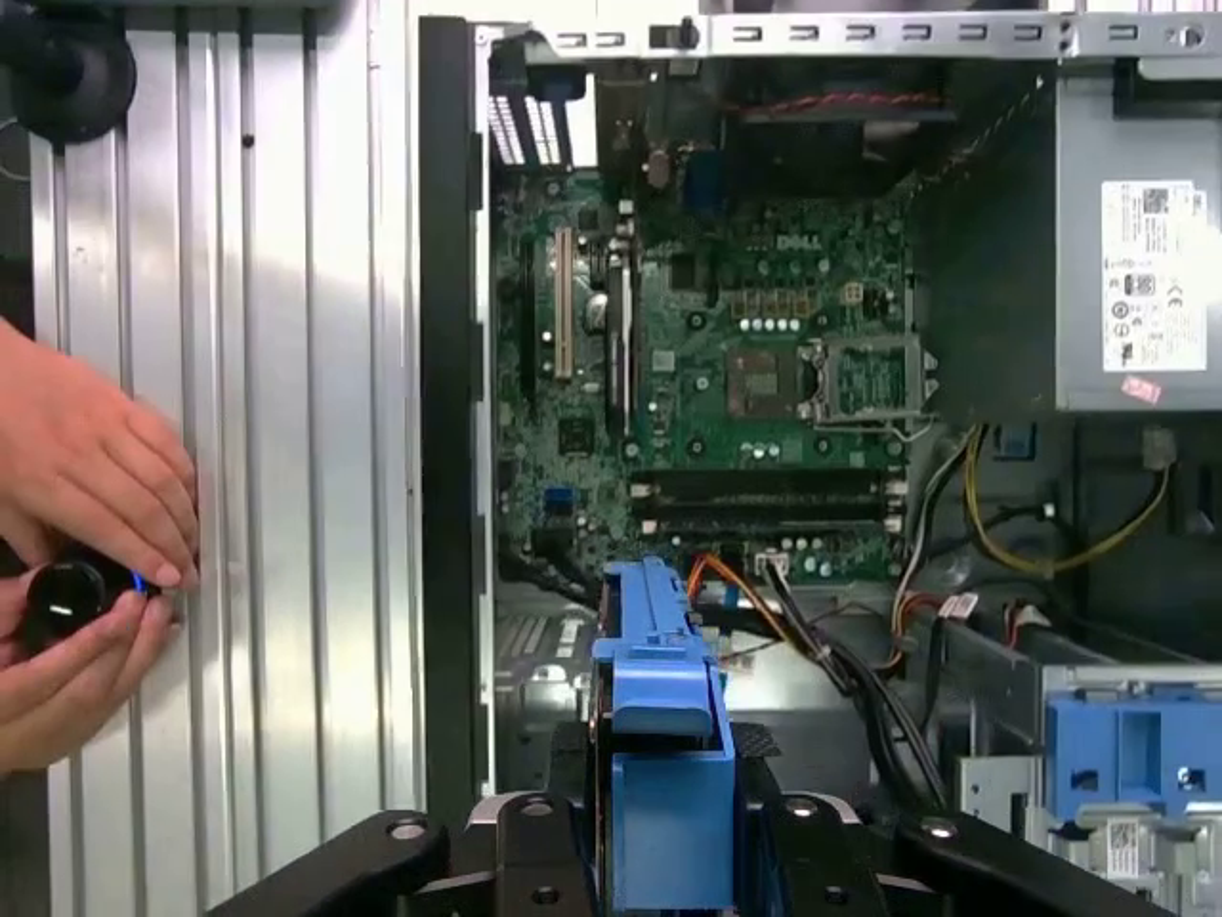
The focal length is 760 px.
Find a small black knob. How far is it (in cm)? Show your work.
Location: (67, 595)
Endpoints: (59, 555), (92, 620)
Size in pixels = sqrt((92 - 59)^2 + (620 - 555)^2) = 73 px
True size: about 4.2 cm
Distance from the camera = focal length * true size / size in pixels = 760 * 4.2 / 73 = 43.7 cm
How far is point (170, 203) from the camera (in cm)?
47.2
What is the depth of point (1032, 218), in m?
0.326
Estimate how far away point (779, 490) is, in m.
0.446
